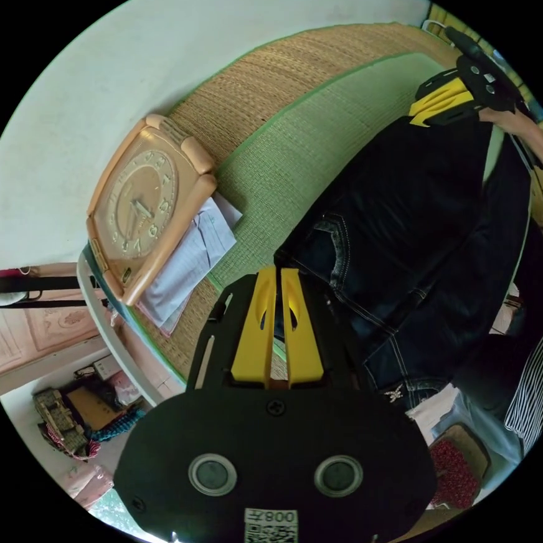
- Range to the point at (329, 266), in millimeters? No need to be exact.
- Approximately 336 millimetres
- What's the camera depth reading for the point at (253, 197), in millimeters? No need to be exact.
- Approximately 360 millimetres
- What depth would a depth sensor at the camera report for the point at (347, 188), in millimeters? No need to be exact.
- Approximately 317 millimetres
